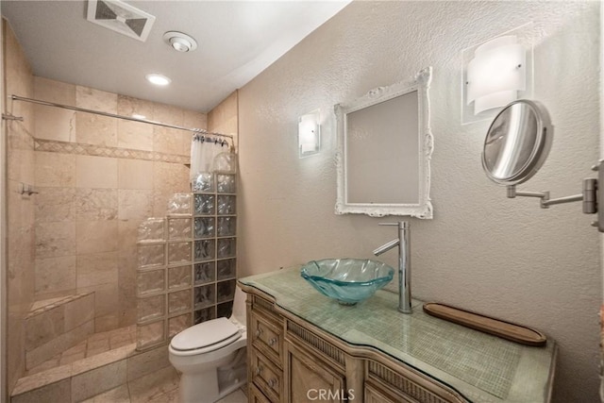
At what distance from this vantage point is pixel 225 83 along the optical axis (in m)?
2.12

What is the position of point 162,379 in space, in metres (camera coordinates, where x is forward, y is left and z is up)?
(1.84, 1.07, -1.38)

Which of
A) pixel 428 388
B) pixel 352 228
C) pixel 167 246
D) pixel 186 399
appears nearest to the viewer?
pixel 428 388

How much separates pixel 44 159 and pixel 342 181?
2.50 meters

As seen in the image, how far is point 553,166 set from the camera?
73 centimetres

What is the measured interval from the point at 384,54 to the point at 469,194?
2.48 feet

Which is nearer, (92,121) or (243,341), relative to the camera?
(243,341)

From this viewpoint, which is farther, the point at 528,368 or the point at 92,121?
the point at 92,121

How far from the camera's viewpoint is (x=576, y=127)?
0.70m

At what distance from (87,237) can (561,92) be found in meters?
3.18

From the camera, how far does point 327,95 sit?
141cm

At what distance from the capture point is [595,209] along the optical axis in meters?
0.44

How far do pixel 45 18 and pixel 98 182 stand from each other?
1.31m

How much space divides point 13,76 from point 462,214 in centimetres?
266

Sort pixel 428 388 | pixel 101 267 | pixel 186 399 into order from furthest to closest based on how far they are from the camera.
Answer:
1. pixel 101 267
2. pixel 186 399
3. pixel 428 388

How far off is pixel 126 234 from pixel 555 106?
3071 mm

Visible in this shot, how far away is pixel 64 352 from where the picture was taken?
1.93 metres

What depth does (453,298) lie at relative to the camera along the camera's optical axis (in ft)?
3.02

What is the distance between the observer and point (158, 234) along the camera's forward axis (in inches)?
74.1

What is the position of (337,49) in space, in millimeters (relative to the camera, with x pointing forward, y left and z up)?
(1342, -199, 855)

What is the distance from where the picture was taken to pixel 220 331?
1632 mm

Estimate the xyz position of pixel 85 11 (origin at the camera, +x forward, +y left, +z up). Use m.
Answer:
(1.33, 1.21, 1.06)

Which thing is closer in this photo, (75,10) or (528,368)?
(528,368)
